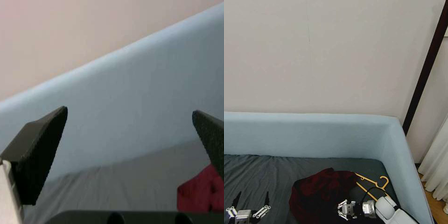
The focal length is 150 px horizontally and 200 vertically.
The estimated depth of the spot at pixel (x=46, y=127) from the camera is 0.094 metres.
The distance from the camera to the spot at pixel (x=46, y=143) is 0.093 metres.
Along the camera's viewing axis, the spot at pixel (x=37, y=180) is 0.083 metres out.
